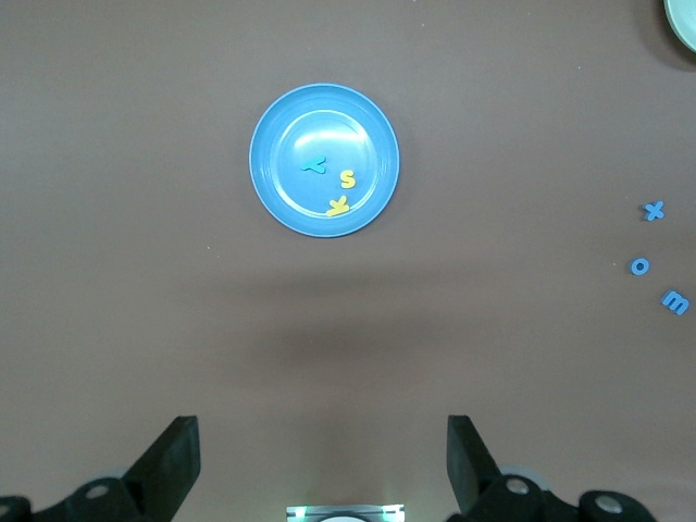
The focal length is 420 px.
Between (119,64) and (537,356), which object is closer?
(119,64)

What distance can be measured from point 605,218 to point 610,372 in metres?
0.241

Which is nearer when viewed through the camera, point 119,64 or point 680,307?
point 119,64

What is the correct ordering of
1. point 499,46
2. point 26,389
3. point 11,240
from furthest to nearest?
point 26,389, point 11,240, point 499,46

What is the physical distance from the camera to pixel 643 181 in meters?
0.585

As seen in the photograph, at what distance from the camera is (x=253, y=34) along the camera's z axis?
546 millimetres

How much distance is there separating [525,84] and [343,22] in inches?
10.03

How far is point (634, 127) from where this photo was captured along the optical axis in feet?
1.870

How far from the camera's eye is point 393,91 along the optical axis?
56.1 centimetres

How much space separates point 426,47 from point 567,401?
564 mm

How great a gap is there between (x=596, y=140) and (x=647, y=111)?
75mm

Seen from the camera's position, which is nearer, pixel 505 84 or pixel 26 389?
pixel 505 84

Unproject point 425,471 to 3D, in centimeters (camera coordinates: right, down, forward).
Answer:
(12.1, 33.4, 68.1)

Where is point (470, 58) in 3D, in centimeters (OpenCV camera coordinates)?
(15.7, -27.3, 55.2)

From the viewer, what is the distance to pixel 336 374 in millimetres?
646

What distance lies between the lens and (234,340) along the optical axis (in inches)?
24.99

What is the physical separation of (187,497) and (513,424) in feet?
1.791

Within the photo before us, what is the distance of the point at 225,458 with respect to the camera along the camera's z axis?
0.677 m

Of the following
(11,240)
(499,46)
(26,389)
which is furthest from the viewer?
(26,389)

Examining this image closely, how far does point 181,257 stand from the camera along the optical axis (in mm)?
608

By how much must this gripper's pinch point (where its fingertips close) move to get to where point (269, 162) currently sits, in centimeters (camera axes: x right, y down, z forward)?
(-10.1, -20.1, 40.4)

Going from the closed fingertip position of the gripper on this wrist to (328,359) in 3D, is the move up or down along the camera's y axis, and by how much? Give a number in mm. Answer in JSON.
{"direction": "down", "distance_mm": 80}

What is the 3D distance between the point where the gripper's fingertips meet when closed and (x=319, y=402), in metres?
0.516

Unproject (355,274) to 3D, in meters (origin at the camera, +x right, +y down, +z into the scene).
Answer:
(0.005, 0.013, 0.613)

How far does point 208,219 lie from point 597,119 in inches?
21.83

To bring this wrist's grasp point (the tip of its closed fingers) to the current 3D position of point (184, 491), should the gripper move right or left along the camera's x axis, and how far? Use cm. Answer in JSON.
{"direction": "left", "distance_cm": 4.4}

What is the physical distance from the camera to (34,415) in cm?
66.1
